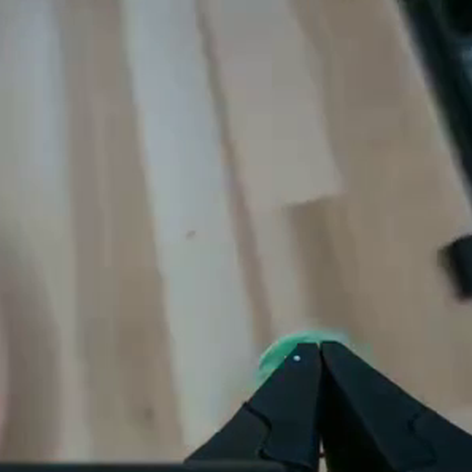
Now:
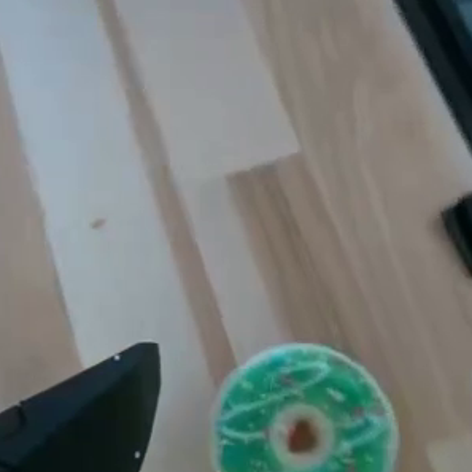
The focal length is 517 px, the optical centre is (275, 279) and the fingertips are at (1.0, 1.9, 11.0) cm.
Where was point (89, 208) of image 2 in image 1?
[185, 223]
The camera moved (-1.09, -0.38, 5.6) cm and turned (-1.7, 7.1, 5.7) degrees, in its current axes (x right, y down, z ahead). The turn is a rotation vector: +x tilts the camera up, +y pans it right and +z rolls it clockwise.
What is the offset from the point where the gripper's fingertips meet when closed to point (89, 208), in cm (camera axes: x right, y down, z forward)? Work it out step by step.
Same point in image 1: (185, 223)
Lens distortion: small
Without the rotation = (185, 223) rotated by (1.7, -7.1, -5.7) degrees = (111, 218)
Shift in x = 111 − 89 = 22 px
Pixels from centre = 111 − 275 = -164 px
Depth = (focal length × move right − pixels from centre × move ahead) ÷ shift = (517 × (-1.09) − (-164) × 5.6) ÷ 22 = (-563.53 − (-918.4)) ÷ 22 = 354.87 ÷ 22 = 16.1 cm
Right of the camera = (x − centre x) × depth ÷ focal length = (89 − 275) × 16.1 ÷ 517 = -5.8 cm
Down from the camera = (y − centre y) × depth ÷ focal length = (208 − 279) × 16.1 ÷ 517 = -2.2 cm
Offset = (right, down, depth) − fingertips = (-5.8, -2.2, 16.1) − (1.0, 1.9, 11.0) = (-6.8, -4.1, 5.1) cm
Between the fingers? no
